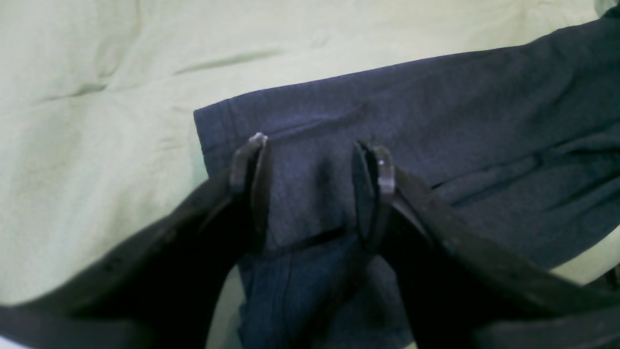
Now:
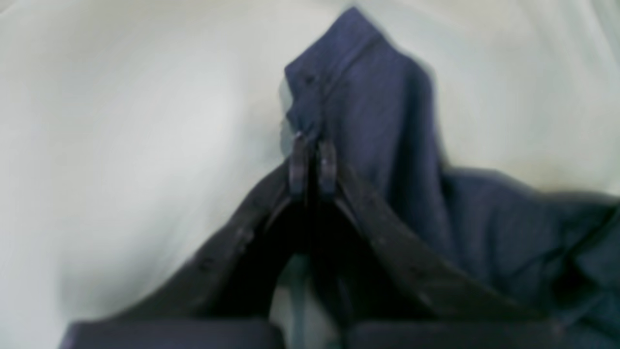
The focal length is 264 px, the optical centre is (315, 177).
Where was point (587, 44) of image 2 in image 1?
out of view
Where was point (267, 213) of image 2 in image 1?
on the gripper
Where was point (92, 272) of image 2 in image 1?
out of view
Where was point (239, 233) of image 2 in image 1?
on the gripper
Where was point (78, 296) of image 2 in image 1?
out of view
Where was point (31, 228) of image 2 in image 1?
out of view
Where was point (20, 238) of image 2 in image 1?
out of view
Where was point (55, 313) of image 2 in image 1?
out of view
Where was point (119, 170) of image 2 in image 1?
out of view
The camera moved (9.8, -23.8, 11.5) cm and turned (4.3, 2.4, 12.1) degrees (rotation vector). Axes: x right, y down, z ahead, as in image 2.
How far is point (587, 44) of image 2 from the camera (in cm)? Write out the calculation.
Same point in image 1: out of view, so can't triangulate
Estimated depth ≈ 15.5 cm
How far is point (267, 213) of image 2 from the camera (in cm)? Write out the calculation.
Same point in image 1: it moves with the camera, so can't triangulate
Estimated depth ≈ 7.9 cm
